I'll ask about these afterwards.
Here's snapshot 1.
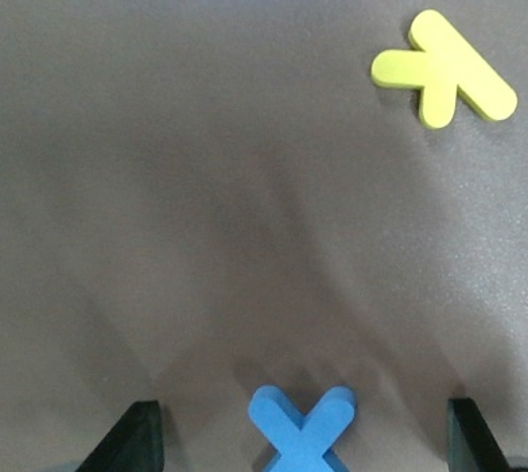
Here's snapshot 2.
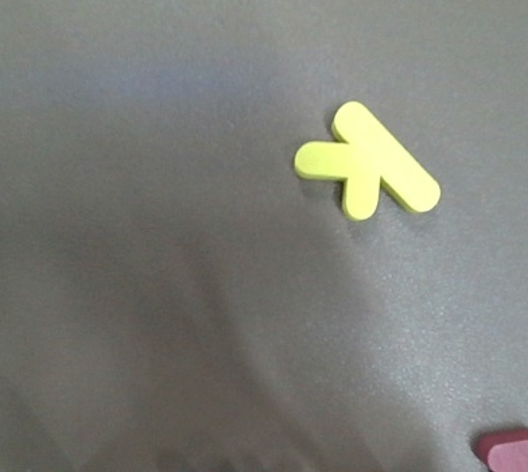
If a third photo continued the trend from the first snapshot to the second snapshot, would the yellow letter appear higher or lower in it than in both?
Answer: lower
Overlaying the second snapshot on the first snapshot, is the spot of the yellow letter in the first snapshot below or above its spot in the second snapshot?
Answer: above
